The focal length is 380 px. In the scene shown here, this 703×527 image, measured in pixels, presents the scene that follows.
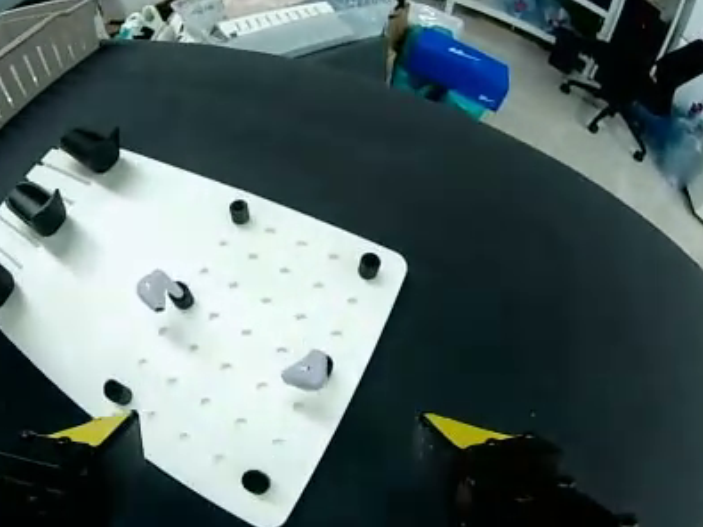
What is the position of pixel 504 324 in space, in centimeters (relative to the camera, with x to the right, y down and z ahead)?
(9.2, 3.5, 20.8)

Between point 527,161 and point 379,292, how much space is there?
195 millimetres

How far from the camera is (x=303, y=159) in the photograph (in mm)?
256

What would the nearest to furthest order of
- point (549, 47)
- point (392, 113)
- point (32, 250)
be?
1. point (32, 250)
2. point (392, 113)
3. point (549, 47)

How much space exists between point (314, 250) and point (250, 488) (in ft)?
0.422

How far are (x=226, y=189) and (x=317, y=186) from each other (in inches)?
2.34

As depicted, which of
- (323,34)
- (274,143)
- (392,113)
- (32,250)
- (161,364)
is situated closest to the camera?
(161,364)

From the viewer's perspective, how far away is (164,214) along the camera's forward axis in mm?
210

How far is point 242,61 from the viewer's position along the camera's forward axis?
0.326 meters

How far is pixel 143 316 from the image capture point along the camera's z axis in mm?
176

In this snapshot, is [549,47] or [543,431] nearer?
[543,431]

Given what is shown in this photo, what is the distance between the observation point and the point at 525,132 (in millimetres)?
1626

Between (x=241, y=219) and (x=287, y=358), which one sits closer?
(x=287, y=358)

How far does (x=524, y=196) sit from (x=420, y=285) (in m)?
0.125

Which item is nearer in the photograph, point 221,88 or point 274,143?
point 274,143

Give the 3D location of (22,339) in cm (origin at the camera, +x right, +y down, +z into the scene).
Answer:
(-19.2, 4.4, 15.5)

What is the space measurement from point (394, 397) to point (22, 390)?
0.213 m

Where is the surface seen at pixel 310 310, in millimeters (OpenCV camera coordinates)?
(-21, 24, 190)

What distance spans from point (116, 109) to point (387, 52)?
565 millimetres

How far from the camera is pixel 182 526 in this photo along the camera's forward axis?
0.430 ft

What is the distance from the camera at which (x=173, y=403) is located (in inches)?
6.12

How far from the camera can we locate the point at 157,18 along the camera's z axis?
743 millimetres

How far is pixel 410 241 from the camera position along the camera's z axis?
230 mm
